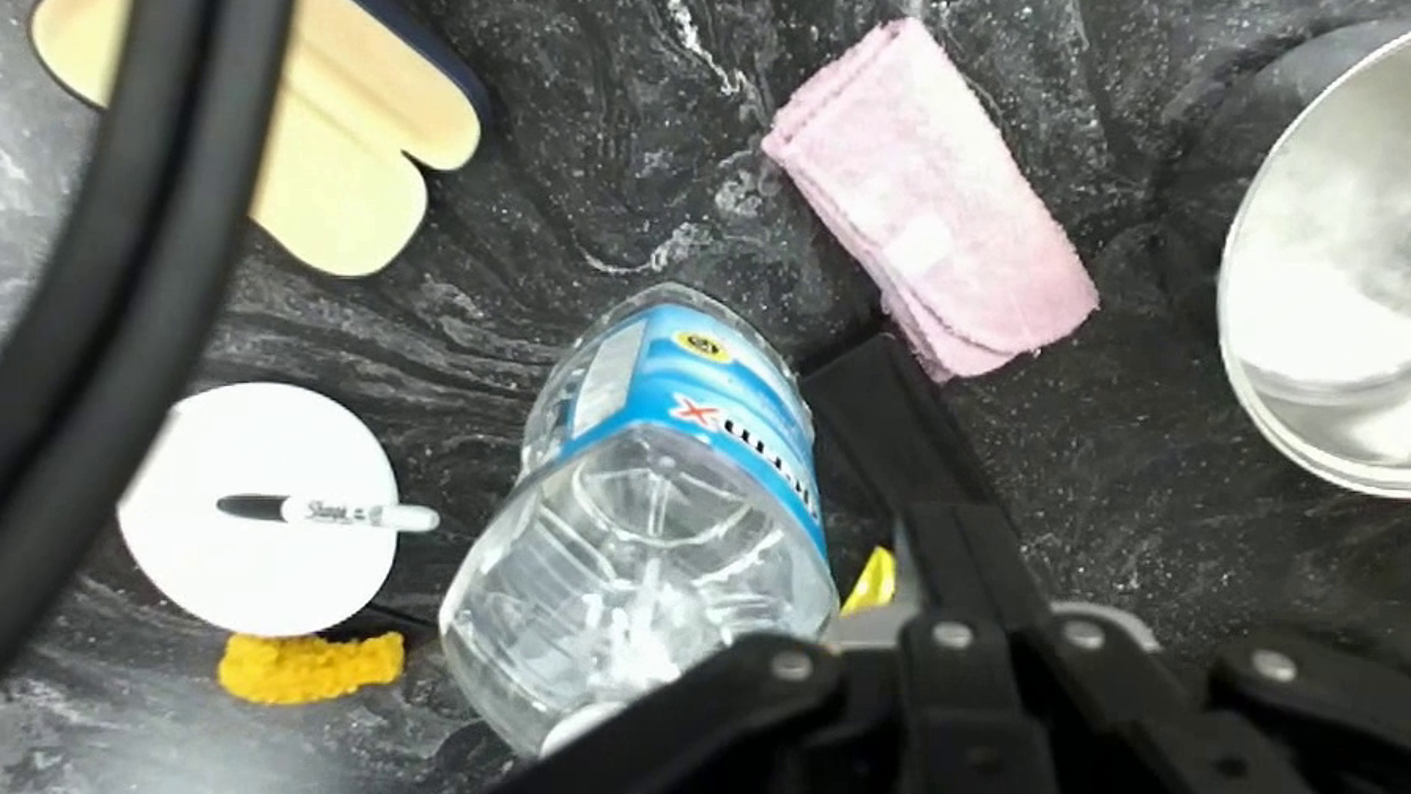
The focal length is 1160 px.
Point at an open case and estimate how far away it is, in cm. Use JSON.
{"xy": [350, 163], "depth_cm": 47.3}
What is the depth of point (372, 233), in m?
0.468
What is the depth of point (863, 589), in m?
0.541
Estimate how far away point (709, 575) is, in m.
0.339
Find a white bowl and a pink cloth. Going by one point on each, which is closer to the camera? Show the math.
White bowl: at (255, 583), depth ≈ 52.3 cm
Pink cloth: at (933, 205), depth ≈ 47.4 cm
Depths: 47.4 < 52.3
Closer to the camera: pink cloth
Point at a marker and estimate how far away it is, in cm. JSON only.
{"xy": [326, 509], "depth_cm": 49.8}
